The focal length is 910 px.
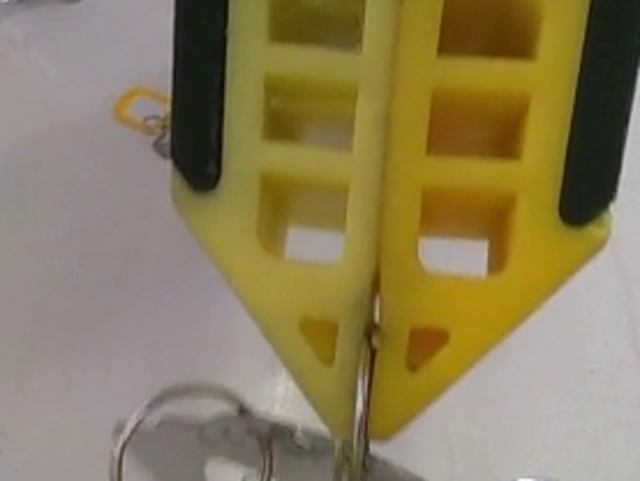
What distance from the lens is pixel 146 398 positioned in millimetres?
366

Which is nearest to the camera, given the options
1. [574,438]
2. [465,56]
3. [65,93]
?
[465,56]

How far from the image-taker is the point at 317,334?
0.352 ft

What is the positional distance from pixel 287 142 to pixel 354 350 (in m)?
0.026

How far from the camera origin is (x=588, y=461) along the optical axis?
0.281 m

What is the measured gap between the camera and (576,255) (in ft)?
0.332

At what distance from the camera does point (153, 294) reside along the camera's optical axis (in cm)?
39.8

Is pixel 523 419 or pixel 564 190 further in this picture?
pixel 523 419

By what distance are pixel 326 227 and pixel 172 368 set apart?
0.881 ft

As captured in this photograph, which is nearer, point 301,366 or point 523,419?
point 301,366

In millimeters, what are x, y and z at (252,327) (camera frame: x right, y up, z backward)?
(-27, -35, -364)

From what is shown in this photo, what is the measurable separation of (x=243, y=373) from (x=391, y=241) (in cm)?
25.9

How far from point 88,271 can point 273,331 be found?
335mm

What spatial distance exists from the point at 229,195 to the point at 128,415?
28.1cm

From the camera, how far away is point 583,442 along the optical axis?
0.285m

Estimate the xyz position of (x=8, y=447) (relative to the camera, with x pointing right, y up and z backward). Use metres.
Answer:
(-0.135, -0.089, -0.382)

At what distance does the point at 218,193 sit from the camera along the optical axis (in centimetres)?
10.4

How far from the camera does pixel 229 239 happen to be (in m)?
0.104

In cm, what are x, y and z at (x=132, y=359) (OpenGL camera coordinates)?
(-8.0, -5.1, -38.1)

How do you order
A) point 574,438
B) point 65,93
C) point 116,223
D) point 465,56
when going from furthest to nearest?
1. point 65,93
2. point 116,223
3. point 574,438
4. point 465,56

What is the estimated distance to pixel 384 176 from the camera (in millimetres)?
102

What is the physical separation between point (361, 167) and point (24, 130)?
0.457 m

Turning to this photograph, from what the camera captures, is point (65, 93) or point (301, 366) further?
point (65, 93)
